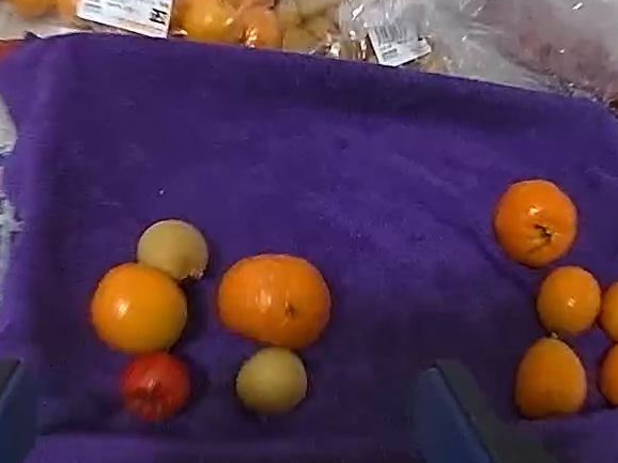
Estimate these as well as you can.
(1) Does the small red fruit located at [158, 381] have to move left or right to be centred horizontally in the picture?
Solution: right
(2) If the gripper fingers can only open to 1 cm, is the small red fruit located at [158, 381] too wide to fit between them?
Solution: yes
